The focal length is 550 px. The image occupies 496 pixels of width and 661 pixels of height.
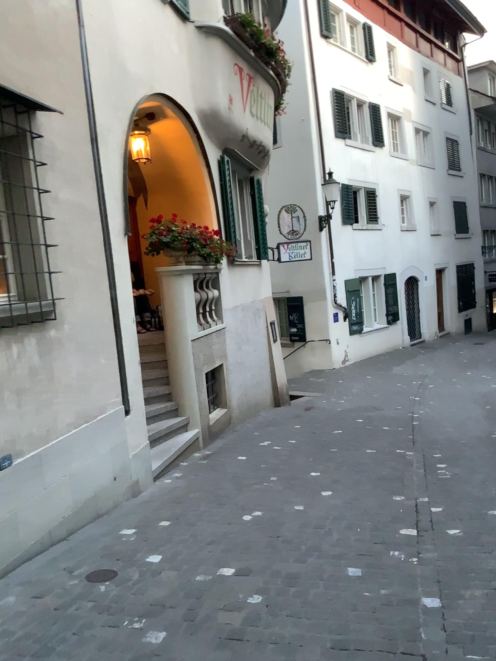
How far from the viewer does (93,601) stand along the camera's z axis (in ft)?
9.53

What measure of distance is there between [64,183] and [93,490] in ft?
7.82

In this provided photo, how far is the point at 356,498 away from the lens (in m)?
4.56

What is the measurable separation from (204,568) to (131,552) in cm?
55

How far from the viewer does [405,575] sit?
10.2 feet

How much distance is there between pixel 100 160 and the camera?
15.6 feet

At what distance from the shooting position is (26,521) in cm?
345

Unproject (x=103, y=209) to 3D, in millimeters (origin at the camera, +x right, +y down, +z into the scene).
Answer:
(-1249, -994, 4793)

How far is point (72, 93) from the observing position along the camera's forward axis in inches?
169

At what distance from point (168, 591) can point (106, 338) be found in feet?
7.60

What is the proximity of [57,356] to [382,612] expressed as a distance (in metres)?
2.63

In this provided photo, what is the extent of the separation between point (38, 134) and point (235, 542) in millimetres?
3138

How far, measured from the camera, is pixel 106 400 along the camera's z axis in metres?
4.62

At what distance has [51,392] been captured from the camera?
384 cm

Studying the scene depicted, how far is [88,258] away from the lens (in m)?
4.48

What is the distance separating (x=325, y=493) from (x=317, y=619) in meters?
2.06

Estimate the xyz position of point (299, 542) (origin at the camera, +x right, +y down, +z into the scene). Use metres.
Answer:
(0.35, 1.45, 3.63)

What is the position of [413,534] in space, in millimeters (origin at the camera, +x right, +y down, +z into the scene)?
(1127, 1430, 3727)
